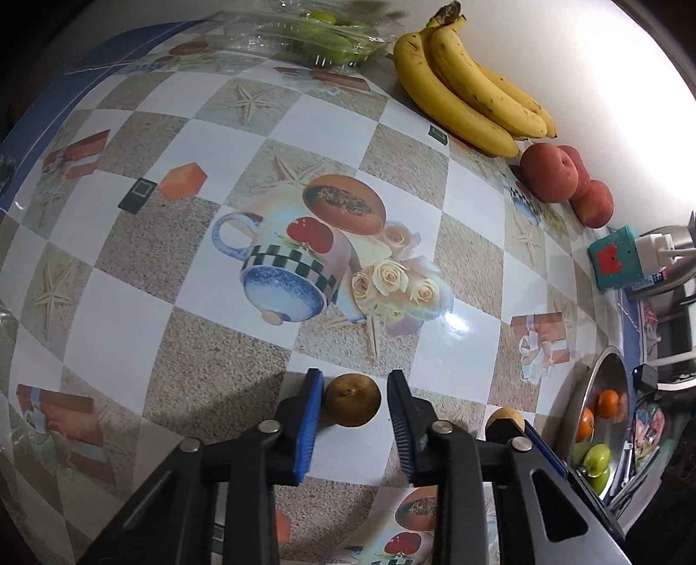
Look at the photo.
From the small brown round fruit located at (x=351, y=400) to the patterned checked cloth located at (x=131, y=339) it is 0.117 m.
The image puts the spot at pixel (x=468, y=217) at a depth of 0.186 m.
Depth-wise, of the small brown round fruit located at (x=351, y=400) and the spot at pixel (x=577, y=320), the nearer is the small brown round fruit located at (x=351, y=400).
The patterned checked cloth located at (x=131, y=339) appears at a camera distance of 0.102 m.
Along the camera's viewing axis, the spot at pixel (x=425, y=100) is 0.188 m out.
